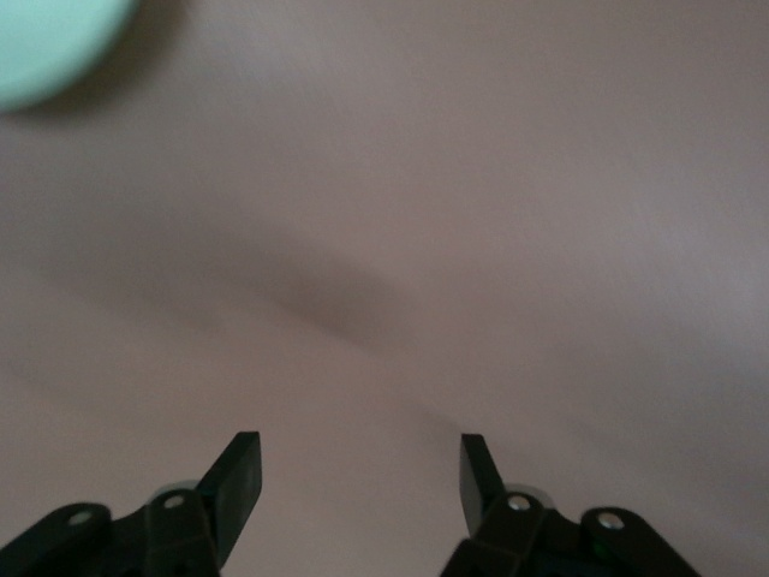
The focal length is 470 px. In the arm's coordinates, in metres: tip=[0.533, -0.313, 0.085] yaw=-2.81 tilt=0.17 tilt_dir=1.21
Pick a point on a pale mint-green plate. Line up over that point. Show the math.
Pale mint-green plate: at (52, 39)
Going straight down, the gripper lands at: (387, 371)
Error right in the image ≈ -0.153 m
Error up in the image ≈ 0.170 m
Image right, in the arm's axes = (cos(yaw), sin(yaw)) = (cos(-2.81), sin(-2.81)) = (-0.946, -0.326)
Image up, in the arm's axes = (-sin(yaw), cos(yaw)) = (0.326, -0.946)
Move = error right · image right + error up · image up = -0.153 · (-0.946, -0.326) + 0.170 · (0.326, -0.946) = (0.200, -0.111) m
New position = tip + move = (0.533, -0.313) + (0.200, -0.111) = (0.733, -0.424) m
Length of the move = √(0.200² + (-0.111)²) = 0.229 m
Lined up to begin with (within 0.02 m)? 0.229 ≥ 0.02, so no
